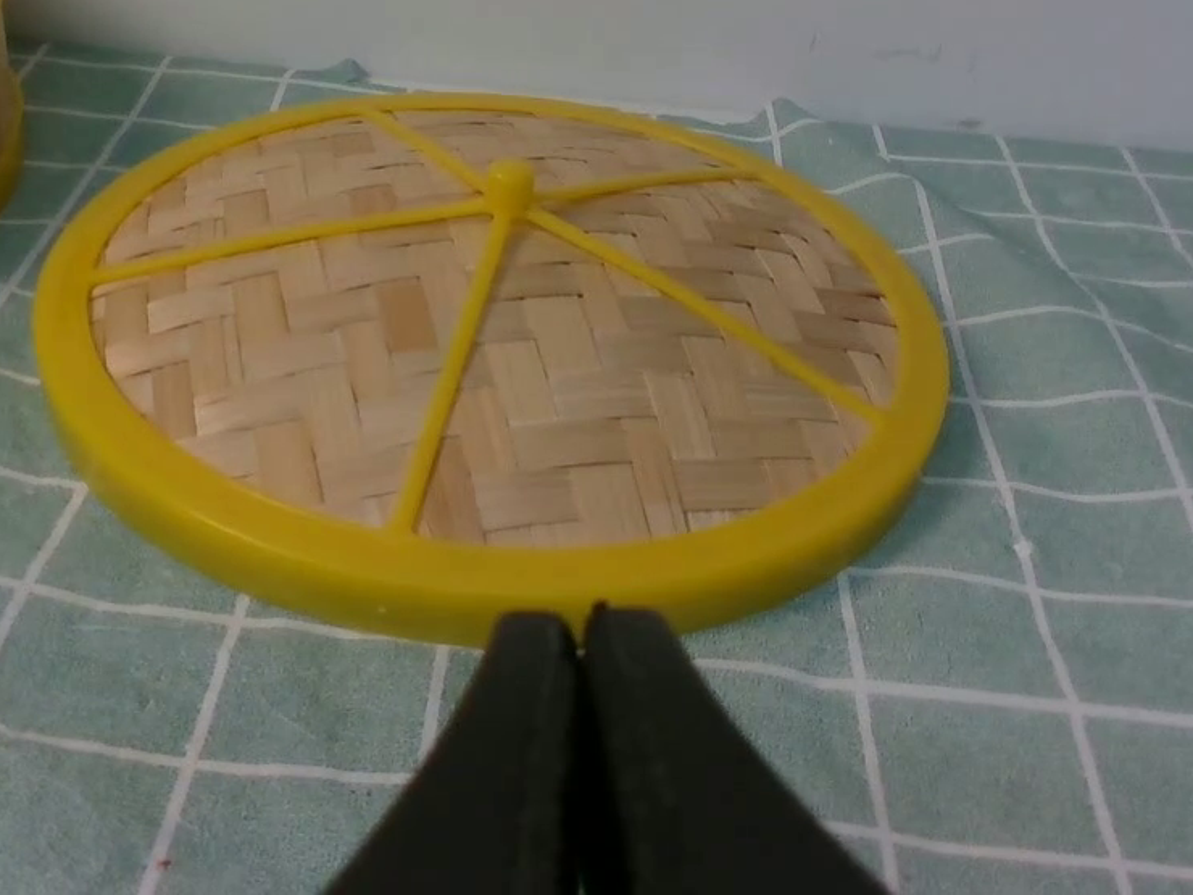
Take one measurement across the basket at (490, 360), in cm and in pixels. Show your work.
Real size ≈ 24.1 cm
Edges: (39, 370), (945, 370)
Size in the image = 945 - 39 = 906 px
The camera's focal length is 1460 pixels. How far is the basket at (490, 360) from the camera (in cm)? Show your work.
Distance = focal length × real size / size in the image = 1460 × 24.1 / 906 = 38.8 cm
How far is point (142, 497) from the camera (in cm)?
34.3
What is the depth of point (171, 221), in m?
0.43
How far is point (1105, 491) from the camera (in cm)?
38.5
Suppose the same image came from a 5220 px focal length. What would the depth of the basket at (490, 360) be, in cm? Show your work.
Distance = focal length × real size / size in the image = 5220 × 24.1 / 906 = 138.9 cm
